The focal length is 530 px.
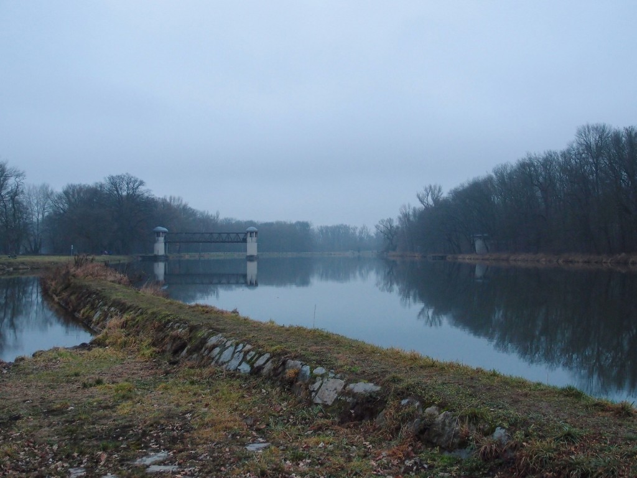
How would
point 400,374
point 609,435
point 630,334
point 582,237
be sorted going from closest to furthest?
point 609,435
point 400,374
point 630,334
point 582,237

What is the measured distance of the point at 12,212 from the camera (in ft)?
198

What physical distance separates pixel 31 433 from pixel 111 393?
1704 mm

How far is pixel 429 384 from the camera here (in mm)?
6141

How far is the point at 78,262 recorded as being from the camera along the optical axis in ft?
100

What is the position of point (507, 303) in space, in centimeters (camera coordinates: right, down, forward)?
(800, 272, 2222)

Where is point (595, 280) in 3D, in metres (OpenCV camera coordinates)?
(16.91, 2.52, 32.09)

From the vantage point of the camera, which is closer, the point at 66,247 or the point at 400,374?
the point at 400,374

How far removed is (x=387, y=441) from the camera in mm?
5363

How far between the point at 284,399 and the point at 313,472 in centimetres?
231

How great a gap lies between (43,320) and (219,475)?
57.7ft

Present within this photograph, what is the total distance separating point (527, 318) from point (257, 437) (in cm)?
1464

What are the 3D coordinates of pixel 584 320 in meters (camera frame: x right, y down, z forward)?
(8.81, 2.69, 17.44)

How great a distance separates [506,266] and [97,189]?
58395 mm

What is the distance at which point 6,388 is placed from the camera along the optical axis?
7895mm

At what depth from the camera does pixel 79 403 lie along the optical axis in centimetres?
691

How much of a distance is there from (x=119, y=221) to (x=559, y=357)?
7069 cm

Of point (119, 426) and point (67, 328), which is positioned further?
point (67, 328)

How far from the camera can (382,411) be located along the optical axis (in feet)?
19.2

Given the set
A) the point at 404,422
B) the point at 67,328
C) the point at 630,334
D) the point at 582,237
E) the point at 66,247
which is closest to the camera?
the point at 404,422

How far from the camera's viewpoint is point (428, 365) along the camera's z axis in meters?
7.32

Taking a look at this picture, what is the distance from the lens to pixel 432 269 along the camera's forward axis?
174 ft

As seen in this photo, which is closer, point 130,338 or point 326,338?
point 326,338
